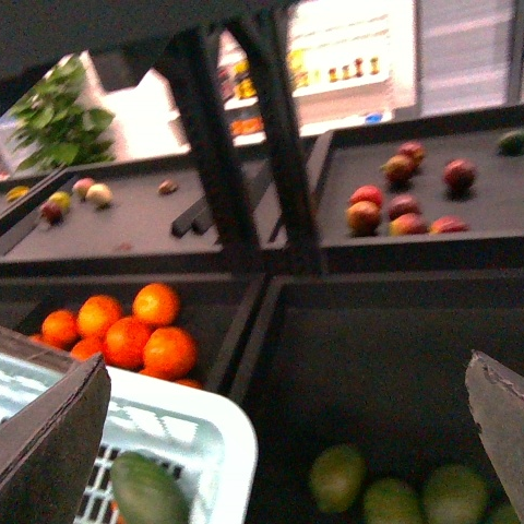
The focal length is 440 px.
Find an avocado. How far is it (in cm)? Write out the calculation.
Pixel: (145, 490)
Edges: (112, 487), (179, 487)
Span in the image = 179 - 112 = 67 px
Real span: about 5.4 cm
Distance from the camera = focal length * real span / span in the image = 440 * 5.4 / 67 = 35.5 cm
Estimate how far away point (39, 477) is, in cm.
7.1
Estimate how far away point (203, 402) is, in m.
0.29
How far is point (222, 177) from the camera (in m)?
0.81
